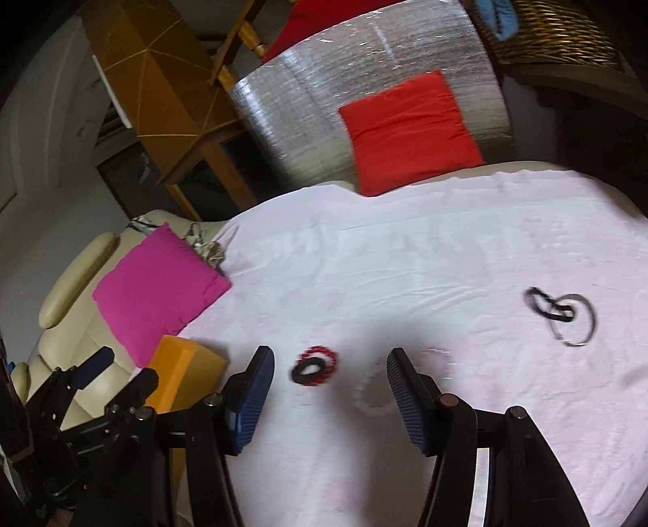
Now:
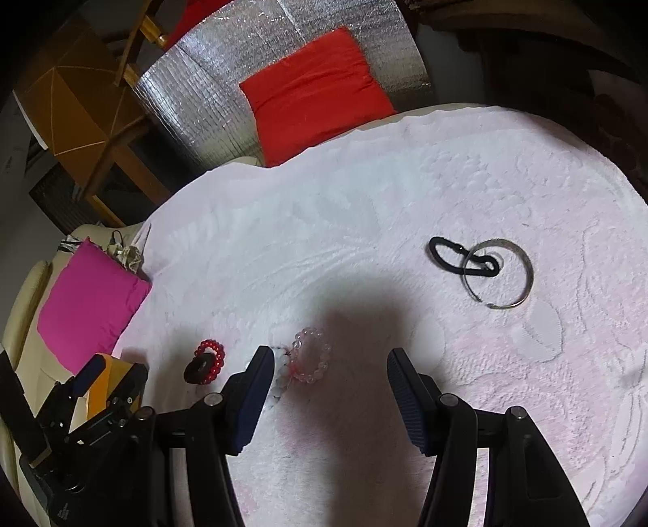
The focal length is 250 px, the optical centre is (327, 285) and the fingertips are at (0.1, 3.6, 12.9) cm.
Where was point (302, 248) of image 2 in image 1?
[421, 279]
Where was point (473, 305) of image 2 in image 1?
[554, 342]
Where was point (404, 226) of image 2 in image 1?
[507, 275]
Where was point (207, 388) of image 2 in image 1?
[310, 390]
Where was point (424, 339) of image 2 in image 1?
[523, 363]
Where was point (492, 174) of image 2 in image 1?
[572, 239]
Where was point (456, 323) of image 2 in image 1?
[544, 353]
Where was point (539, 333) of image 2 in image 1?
[597, 366]
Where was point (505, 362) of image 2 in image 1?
[574, 385]
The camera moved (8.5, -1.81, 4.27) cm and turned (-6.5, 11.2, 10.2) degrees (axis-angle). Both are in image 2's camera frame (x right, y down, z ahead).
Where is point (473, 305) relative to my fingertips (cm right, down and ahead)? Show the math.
Match in image 1: (554, 342)
Lens distortion: too large to triangulate
Estimated depth ~ 16.5 cm
Right of the camera ~ 11.0 cm
Down from the camera ~ 1.6 cm
From the fingertips = (right, down, depth) - fingertips = (11.0, 1.6, 16.5) - (0.1, 3.6, 12.9) = (10.9, -2.0, 3.6) cm
Is that point where the fingertips would close? no
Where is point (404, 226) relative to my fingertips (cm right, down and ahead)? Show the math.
Match in image 1: (507, 275)
Lens distortion: too large to triangulate
Estimated depth ~ 23.6 cm
Right of the camera ~ 7.6 cm
Down from the camera ~ -5.8 cm
From the fingertips = (right, down, depth) - fingertips = (7.6, -5.8, 23.6) - (0.1, 3.6, 12.9) = (7.5, -9.4, 10.7) cm
Is that point where the fingertips would close? no
